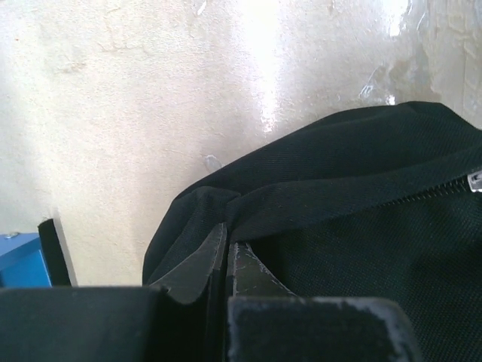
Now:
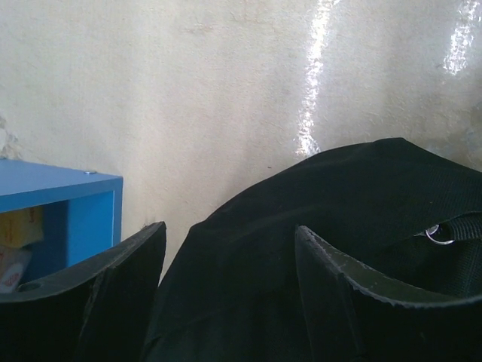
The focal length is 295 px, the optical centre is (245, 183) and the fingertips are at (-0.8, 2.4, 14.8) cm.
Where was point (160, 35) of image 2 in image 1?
[35, 81]
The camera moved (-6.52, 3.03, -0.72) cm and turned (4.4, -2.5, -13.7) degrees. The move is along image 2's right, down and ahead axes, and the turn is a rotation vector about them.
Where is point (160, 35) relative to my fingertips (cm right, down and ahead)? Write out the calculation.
Match in image 1: (35, 81)
Lens distortion: small
Without the rotation = (35, 81) rotated by (-4.4, 2.5, 13.7) degrees = (85, 66)
Disparity in x = 85 − 160 = -75 px
Pixels from centre = 85 − 245 = -160 px
Depth = (focal length × move right − pixels from centre × move ahead) ÷ disparity = (295 × (-6.52) − (-160) × (-0.72)) ÷ (-75) = (-1923.4 − 115.2) ÷ (-75) = -2038.6 ÷ (-75) = 27.2 cm
Right of the camera ≈ -8.0 cm
Down from the camera ≈ -13.8 cm
Offset = (right, down, depth) − fingertips = (-8.0, -13.8, 27.2) − (-0.8, 2.4, 14.8) = (-7.2, -16.2, 12.4) cm
Would the fingertips close on that exact spot? no
